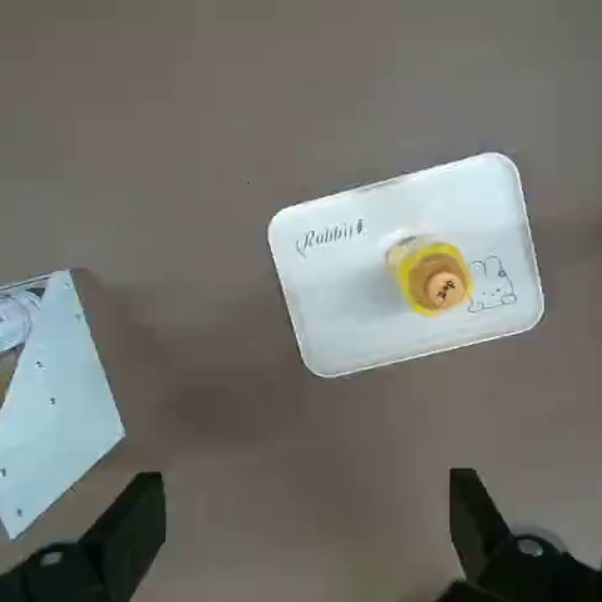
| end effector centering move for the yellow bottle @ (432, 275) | 84 mm right, then 49 mm up |
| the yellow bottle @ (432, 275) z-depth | 392 mm |
